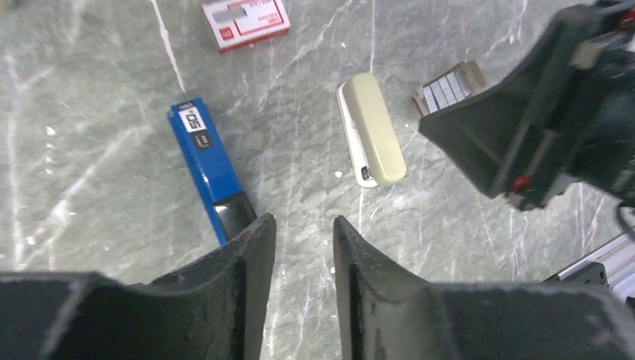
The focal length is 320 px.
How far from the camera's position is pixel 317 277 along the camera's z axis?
317mm

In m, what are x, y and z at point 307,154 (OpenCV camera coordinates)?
(-0.009, -0.027, 0.313)

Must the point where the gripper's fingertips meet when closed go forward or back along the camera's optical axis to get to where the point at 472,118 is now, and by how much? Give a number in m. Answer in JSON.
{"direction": "forward", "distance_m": 0.045}

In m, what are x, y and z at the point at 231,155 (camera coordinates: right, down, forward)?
(-0.076, -0.023, 0.288)

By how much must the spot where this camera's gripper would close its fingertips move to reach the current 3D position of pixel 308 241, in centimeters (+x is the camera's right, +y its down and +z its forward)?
(-0.1, 4.0, 16.4)

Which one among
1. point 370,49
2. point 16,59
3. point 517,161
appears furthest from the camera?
point 370,49

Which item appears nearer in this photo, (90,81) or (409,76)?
(90,81)

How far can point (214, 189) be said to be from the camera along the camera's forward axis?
0.24 meters

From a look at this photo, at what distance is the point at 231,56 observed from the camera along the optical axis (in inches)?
11.36

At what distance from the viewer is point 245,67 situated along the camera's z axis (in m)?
0.29

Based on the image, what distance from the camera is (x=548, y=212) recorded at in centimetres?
43.3

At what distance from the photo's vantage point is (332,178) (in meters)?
0.32

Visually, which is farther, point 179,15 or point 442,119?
point 179,15

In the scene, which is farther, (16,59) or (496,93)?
(16,59)

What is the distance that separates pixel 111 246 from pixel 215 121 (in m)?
0.13

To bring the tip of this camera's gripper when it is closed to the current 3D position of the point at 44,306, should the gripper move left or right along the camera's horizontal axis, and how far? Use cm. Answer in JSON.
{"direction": "left", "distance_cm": 2.6}

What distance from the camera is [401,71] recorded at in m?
0.35

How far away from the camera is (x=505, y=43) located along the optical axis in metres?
0.41

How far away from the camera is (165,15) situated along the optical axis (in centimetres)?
27.0

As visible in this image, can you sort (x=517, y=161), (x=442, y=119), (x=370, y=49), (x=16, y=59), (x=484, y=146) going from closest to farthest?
1. (x=517, y=161)
2. (x=484, y=146)
3. (x=442, y=119)
4. (x=16, y=59)
5. (x=370, y=49)

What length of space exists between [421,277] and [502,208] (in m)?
0.39

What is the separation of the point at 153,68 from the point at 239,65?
7.1 centimetres

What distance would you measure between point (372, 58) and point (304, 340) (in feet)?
0.96

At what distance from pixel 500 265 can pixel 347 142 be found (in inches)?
10.14

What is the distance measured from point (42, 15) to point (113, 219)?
0.529 ft

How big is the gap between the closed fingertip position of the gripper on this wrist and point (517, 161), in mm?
118

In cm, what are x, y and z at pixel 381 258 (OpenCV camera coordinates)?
(1.8, 2.2, 9.2)
